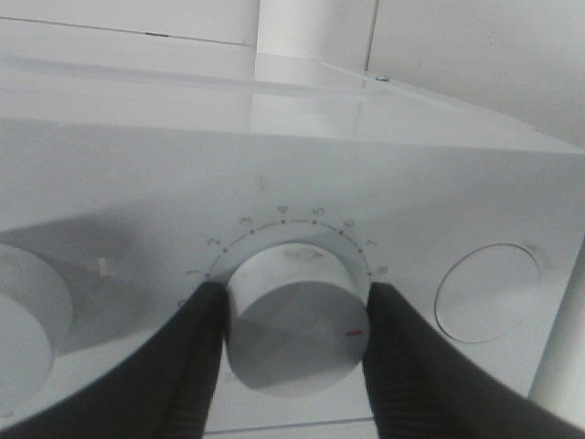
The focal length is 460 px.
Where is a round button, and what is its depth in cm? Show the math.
Location: (487, 280)
Edge pixels: (438, 323), (536, 264)
Span in pixels = √((536 − 438)² + (323 − 264)²) = 114 px
True span ≈ 3.3 cm
Depth = focal length × true span ÷ span in pixels = 460 × 3.3 ÷ 114 = 13.3 cm
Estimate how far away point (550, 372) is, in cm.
16.9
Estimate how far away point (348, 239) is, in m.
0.119
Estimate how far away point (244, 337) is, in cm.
10.4
